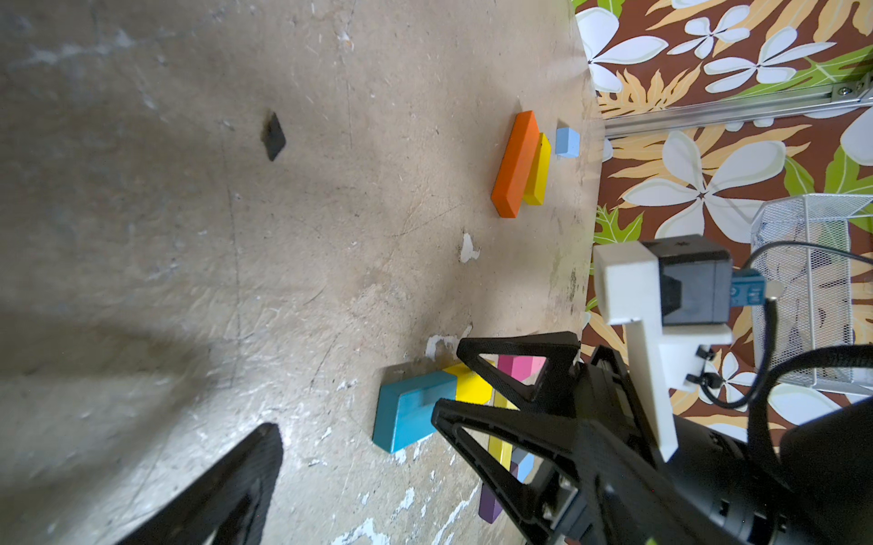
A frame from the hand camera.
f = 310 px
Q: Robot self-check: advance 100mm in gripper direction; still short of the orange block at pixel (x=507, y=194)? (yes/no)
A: yes
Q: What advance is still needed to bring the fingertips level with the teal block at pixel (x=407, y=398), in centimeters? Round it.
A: I'd say 5cm.
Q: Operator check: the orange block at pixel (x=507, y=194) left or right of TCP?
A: Easy: right.
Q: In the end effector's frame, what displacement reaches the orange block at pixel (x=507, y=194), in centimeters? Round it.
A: The gripper should go 6cm to the right, 3cm up and 18cm forward.
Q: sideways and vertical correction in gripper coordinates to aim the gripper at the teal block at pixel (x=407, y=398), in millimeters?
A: The sideways and vertical offset from the gripper's axis to the teal block at pixel (x=407, y=398) is 14mm to the left and 45mm down.
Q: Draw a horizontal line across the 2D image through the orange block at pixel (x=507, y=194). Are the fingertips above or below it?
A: In the 2D image, the fingertips are below the orange block at pixel (x=507, y=194).
